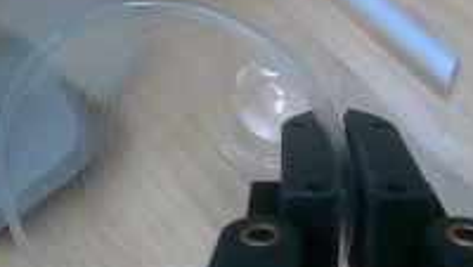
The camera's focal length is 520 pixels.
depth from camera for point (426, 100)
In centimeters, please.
Roughly 18.7 centimeters.
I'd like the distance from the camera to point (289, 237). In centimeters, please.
Roughly 7.2 centimeters from the viewpoint.
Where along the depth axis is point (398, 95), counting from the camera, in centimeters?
Roughly 19.1 centimeters from the viewpoint.
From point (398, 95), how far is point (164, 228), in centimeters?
~10.0 centimeters
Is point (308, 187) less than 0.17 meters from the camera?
Yes.
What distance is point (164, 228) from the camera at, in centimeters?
That's 18.8 centimeters.
